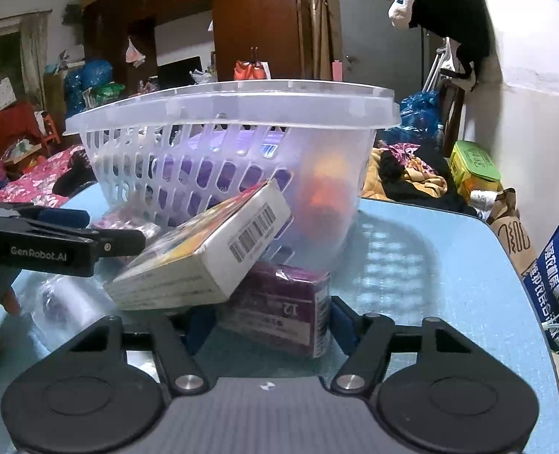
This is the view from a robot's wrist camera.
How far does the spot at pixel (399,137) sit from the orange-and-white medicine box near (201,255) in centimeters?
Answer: 140.6 centimeters.
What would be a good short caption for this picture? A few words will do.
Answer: Gripper among packages beside a basket
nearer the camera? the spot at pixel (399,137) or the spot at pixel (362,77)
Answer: The spot at pixel (399,137).
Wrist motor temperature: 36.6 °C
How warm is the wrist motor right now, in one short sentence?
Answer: The wrist motor is at 36.6 °C.
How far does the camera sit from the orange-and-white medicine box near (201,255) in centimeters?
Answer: 9.3 centimeters.
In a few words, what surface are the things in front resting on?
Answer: A light blue tabletop
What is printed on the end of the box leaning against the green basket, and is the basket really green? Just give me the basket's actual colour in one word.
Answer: White
